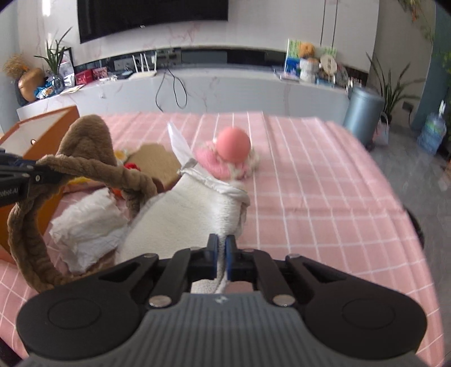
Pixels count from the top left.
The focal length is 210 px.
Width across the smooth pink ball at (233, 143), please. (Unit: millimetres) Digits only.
54
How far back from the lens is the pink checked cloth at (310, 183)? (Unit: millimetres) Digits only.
337
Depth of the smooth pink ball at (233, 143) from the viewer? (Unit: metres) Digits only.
0.297
